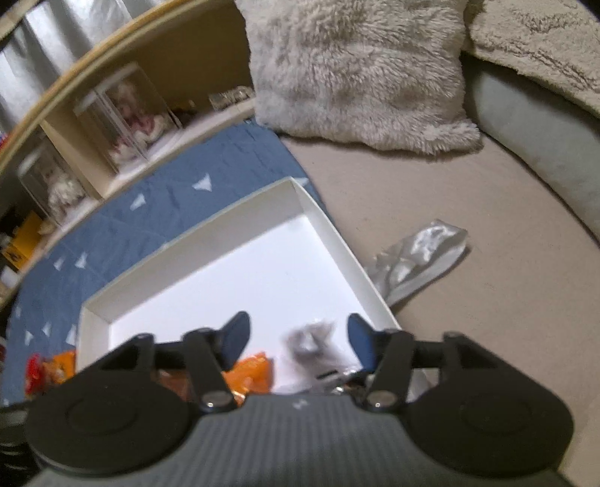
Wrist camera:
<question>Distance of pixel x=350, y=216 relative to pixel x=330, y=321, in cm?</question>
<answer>13.4 centimetres</answer>
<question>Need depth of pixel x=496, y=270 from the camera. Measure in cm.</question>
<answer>22.6 centimetres</answer>
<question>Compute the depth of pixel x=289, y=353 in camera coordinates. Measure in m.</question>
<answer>0.228 metres</answer>
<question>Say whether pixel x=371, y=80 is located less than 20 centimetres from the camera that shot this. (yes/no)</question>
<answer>No</answer>
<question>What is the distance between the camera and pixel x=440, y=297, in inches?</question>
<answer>9.2 inches</answer>
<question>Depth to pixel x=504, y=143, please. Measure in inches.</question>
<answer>11.5 inches</answer>
